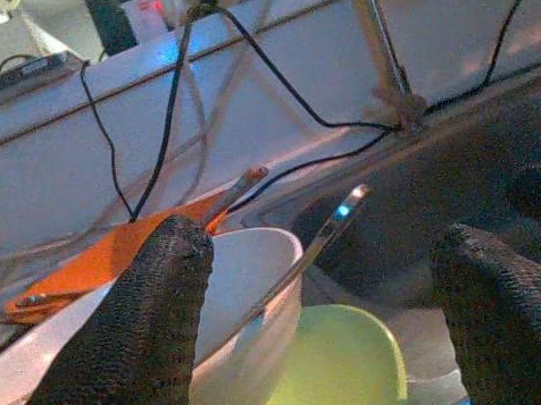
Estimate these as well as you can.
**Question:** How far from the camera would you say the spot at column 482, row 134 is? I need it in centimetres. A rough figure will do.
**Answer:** 55 centimetres

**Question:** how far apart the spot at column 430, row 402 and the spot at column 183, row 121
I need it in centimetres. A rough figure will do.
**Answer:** 47 centimetres

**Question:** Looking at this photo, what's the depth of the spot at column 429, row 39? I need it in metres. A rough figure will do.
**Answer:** 0.62 metres

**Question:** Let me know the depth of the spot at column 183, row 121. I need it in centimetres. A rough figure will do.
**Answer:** 57 centimetres

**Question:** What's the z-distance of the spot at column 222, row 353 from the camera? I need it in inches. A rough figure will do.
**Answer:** 5 inches

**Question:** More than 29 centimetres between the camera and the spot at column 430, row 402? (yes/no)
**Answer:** no

